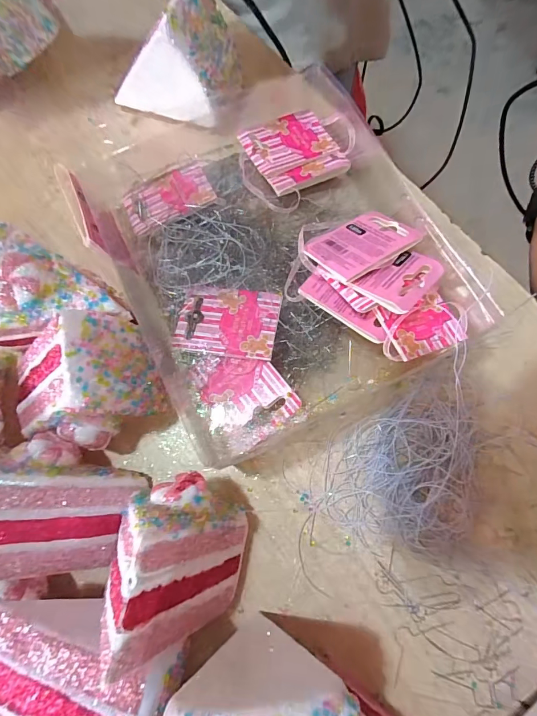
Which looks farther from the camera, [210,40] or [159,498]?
[210,40]

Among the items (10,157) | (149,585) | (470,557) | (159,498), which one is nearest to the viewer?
(149,585)

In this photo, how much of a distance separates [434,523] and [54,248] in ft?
0.992

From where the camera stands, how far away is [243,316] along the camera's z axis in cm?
21.7

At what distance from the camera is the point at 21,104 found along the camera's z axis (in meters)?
0.301

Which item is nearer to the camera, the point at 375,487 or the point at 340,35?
the point at 375,487

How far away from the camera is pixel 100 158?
281 mm

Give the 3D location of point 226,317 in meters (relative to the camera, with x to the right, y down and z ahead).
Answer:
(-0.024, -0.024, 0.219)

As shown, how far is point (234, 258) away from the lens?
23.0cm

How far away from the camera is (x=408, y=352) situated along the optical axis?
0.641ft

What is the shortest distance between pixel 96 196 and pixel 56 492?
19.8cm

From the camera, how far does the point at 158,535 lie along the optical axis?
0.439 ft

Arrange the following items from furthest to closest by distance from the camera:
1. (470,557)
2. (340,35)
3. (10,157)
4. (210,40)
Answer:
(340,35) > (10,157) > (210,40) > (470,557)

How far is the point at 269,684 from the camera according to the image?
12.6 cm

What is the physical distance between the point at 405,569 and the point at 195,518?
0.405ft

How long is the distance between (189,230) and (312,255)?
0.084 m

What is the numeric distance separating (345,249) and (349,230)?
0.81 inches

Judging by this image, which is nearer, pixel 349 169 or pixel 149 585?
pixel 149 585

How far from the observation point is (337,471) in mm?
210

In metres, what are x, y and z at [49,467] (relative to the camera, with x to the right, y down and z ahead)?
(-0.108, 0.055, 0.188)

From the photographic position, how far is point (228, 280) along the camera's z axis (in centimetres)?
22.8

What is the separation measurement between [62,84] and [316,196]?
228 millimetres

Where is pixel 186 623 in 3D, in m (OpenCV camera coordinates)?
(-0.034, 0.112, 0.153)
